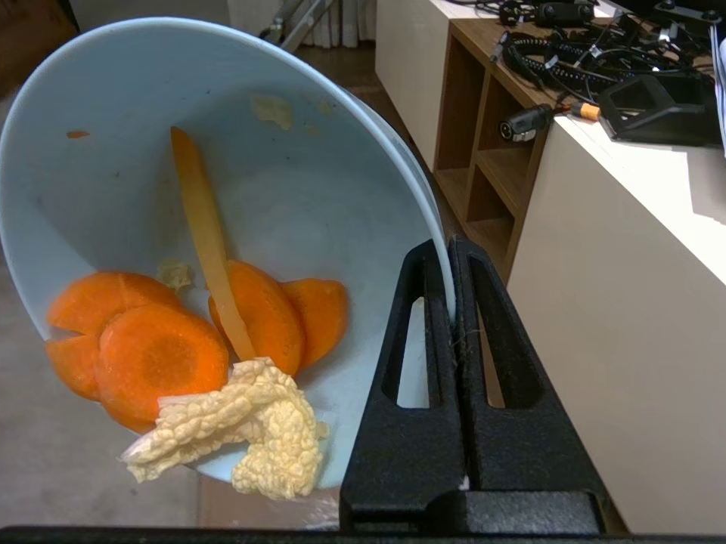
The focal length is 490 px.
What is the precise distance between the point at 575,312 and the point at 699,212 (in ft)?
0.649

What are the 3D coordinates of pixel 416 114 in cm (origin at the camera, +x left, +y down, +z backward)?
(-13.1, -38.3, -117.4)

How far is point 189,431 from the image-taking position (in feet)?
0.467

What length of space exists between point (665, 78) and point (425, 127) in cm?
64.7

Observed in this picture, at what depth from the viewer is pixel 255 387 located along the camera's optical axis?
0.152 m

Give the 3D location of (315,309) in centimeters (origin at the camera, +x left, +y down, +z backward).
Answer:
(1.5, 1.2, -16.3)

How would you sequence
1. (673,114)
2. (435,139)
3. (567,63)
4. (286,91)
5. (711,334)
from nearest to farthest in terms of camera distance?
(286,91) → (711,334) → (673,114) → (567,63) → (435,139)

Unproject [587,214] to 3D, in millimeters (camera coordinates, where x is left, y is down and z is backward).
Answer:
(-239, -61, -497)

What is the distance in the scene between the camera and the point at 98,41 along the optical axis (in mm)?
110

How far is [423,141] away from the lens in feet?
3.706

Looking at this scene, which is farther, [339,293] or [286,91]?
[339,293]

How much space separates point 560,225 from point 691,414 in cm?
24.9

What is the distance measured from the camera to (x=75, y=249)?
0.506ft

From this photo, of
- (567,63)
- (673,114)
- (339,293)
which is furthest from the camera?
(567,63)

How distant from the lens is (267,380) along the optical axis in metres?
0.155

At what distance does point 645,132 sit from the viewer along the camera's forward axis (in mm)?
474

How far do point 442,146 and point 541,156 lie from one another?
421mm

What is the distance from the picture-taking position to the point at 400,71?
1.271 metres

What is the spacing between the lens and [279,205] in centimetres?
16.1

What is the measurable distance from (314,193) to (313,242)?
1.7 cm

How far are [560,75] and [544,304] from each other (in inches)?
11.43

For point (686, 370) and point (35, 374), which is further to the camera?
point (35, 374)

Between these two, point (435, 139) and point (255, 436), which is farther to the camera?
point (435, 139)
